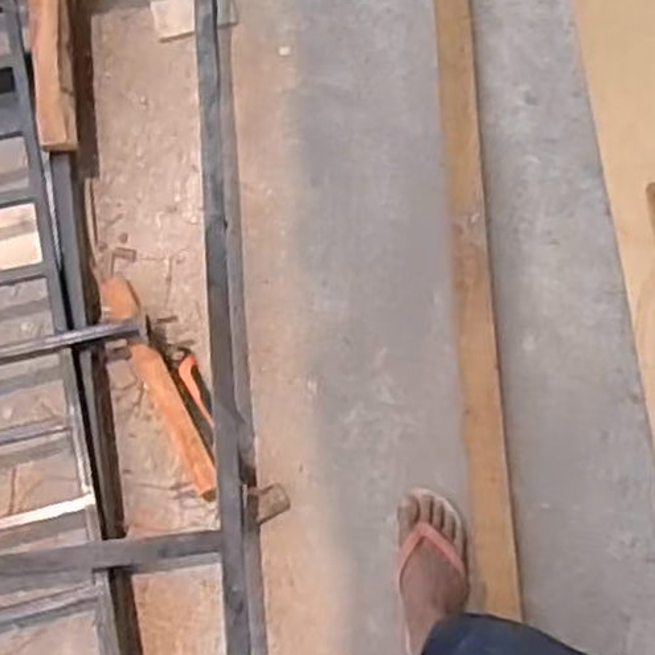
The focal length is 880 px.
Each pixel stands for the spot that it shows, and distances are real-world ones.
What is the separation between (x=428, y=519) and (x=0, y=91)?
968 millimetres

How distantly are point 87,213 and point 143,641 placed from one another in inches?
25.57

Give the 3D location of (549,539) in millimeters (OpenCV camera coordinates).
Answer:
(316, 297, 1285)

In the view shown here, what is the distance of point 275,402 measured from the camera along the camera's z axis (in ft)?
4.404

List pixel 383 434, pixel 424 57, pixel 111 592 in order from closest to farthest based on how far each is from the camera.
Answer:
pixel 111 592
pixel 383 434
pixel 424 57

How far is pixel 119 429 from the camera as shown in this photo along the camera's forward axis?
1346 millimetres

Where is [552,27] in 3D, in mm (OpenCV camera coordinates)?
(379, -509, 1461)

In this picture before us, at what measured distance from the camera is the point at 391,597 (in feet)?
4.139

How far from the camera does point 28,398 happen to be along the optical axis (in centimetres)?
134.4

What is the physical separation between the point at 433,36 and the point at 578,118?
0.278 metres

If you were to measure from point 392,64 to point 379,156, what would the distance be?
172 mm

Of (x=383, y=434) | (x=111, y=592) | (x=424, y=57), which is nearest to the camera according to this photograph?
(x=111, y=592)

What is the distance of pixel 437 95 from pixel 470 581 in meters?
0.757

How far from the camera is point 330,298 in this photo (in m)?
1.379

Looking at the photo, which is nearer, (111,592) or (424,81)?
(111,592)

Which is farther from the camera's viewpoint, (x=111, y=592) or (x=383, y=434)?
(x=383, y=434)

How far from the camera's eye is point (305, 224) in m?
1.404

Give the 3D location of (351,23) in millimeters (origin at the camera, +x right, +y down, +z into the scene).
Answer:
(41, -525, 1483)

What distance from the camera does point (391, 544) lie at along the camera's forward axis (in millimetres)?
1274

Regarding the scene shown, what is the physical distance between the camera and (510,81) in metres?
1.433

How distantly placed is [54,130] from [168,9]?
1.090 ft

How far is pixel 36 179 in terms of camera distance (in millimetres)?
1314
